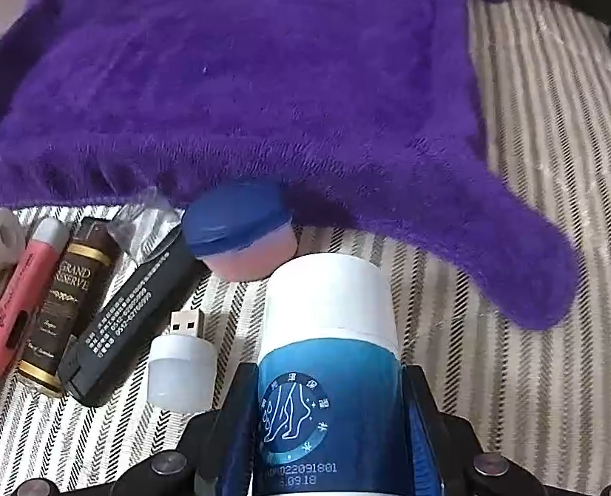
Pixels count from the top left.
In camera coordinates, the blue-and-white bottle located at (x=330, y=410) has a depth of 8.9 centimeters.
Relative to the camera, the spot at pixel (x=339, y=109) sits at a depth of 20.4 centimeters.
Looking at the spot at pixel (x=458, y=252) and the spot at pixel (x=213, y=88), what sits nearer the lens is the spot at pixel (x=458, y=252).
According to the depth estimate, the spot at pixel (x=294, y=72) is 22.3 centimeters from the camera.
